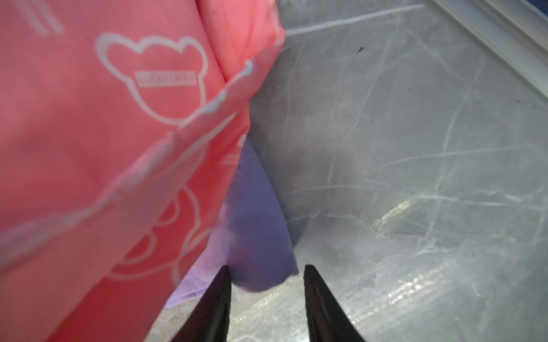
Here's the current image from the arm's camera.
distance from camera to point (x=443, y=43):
10.0 centimeters
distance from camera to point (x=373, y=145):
11.0 centimeters
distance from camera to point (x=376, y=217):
11.0 centimeters
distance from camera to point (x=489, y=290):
9.5 centimeters
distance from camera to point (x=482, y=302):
9.6 centimeters
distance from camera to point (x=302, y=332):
12.3 centimeters
